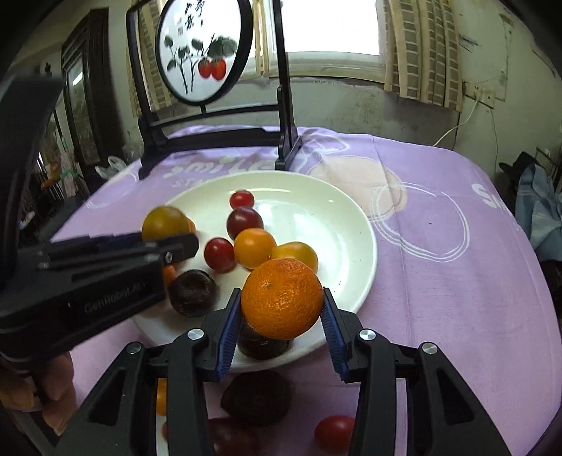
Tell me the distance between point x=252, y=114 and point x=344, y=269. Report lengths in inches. Close to 39.5in.
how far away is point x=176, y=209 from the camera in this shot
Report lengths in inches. I'd say 7.8in.
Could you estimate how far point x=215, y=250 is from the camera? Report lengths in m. About 0.193m.
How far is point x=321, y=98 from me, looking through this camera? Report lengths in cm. It's about 80.6cm away.
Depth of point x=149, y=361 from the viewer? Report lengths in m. That's 0.062m.
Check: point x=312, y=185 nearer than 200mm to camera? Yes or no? No.
